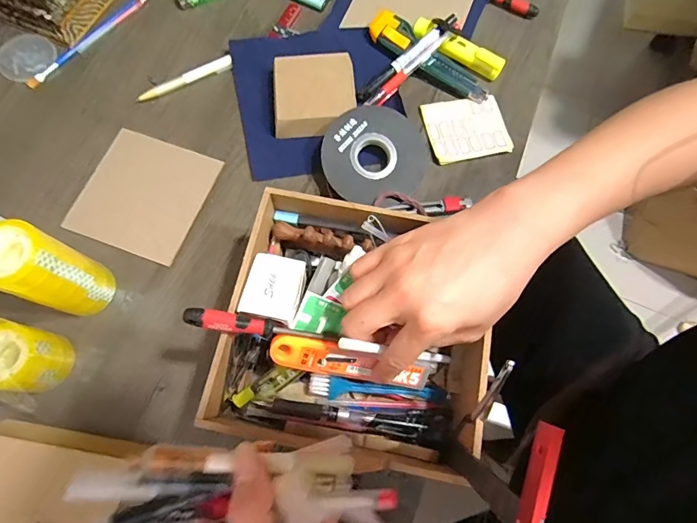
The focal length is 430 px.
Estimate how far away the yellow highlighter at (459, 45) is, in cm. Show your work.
Edge pixels: (414, 23), (501, 72)
True size ≈ 11.4 cm
Apparent size = sqrt((501 - 414)^2 + (72 - 23)^2) = 100 px
Distance from the camera = focal length * true size / apparent size = 430 * 11.4 / 100 = 49.0 cm
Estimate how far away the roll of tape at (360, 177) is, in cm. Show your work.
Edge pixels: (320, 154), (429, 154)
True size ≈ 11.4 cm
Apparent size = 429 - 320 = 109 px
Distance from the camera = focal length * true size / apparent size = 430 * 11.4 / 109 = 45.0 cm
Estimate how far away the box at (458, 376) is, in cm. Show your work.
Edge pixels: (230, 301), (488, 370)
True size ≈ 20.9 cm
Apparent size = sqrt((488 - 230)^2 + (370 - 301)^2) = 267 px
Distance from the camera = focal length * true size / apparent size = 430 * 20.9 / 267 = 33.7 cm
